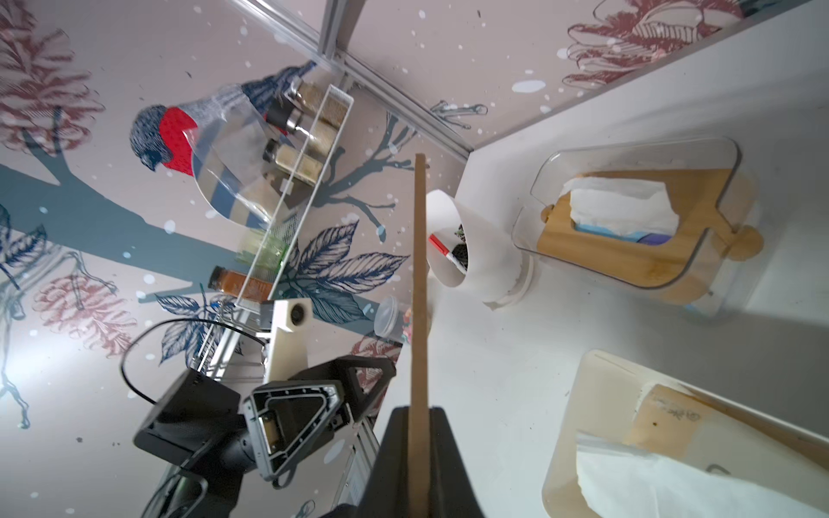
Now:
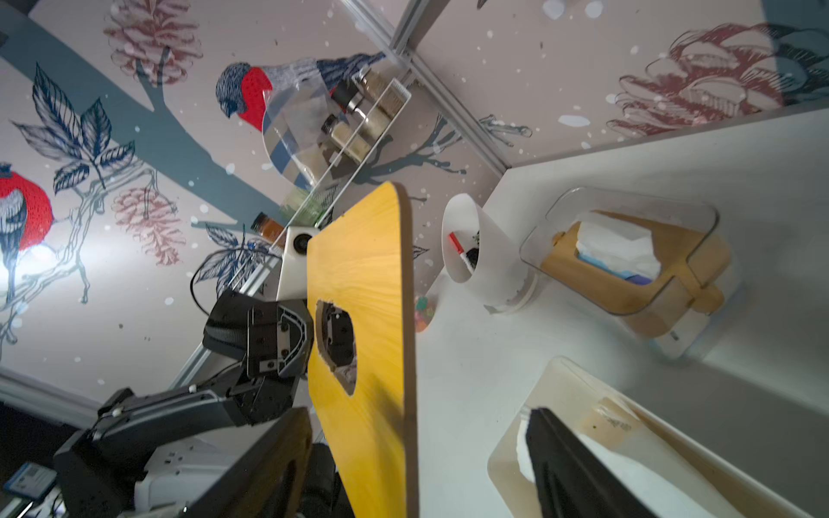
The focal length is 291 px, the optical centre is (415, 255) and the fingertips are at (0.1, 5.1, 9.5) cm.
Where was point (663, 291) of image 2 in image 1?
[699, 249]
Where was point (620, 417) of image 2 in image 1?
[683, 406]
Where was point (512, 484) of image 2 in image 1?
[578, 514]
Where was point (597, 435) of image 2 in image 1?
[663, 435]
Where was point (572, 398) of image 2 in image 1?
[618, 393]
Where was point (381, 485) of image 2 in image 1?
out of view
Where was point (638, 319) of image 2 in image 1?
[676, 287]
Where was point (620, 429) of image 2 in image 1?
[687, 421]
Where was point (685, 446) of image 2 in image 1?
[775, 428]
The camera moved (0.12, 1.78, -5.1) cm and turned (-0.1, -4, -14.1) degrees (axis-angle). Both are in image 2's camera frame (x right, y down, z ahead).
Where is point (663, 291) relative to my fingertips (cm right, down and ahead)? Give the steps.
In image 1: (699, 249)
Lens distortion: small
Corrected for the turn = (699, 249) rotated by (0.1, 4, 14.1) degrees = (734, 325)
Shift in x = 734 - 663 = 71 px
Pixels from centre = 734 - 415 = 319 px
Depth = (focal length * move right - pixels from centre * move ahead) / shift = (291 * 0.12 - 319 * (-5.1)) / 71 = (34.92 - (-1626.9)) / 71 = 1661.82 / 71 = 23.4 cm
Right of the camera ≈ 19.9 cm
Down from the camera ≈ 2.7 cm
Offset = (right, down, depth) - fingertips = (19.9, 2.7, 23.4) - (0.1, 5.1, 9.5) = (19.8, -2.4, 13.9) cm
Between the fingers? no
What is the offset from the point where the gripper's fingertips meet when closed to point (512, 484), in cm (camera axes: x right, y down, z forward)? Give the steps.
In image 1: (578, 514)
Lens distortion: small
Corrected for the turn = (578, 514) rotated by (0.1, 4, 14.1) degrees = (534, 558)
Shift in y = 558 - 484 = 74 px
Pixels from centre = 558 - 255 = 303 px
Depth = (focal length * move down - pixels from centre * move ahead) / shift = (291 * 1.78 - 303 * (-5.1)) / 74 = (517.98 - (-1545.3)) / 74 = 2063.28 / 74 = 27.9 cm
Right of the camera ≈ 9.3 cm
Down from the camera ≈ 20.4 cm
Offset = (right, down, depth) - fingertips = (9.3, 20.4, 27.9) - (0.1, 5.1, 9.5) = (9.2, 15.3, 18.4) cm
Between the fingers? no
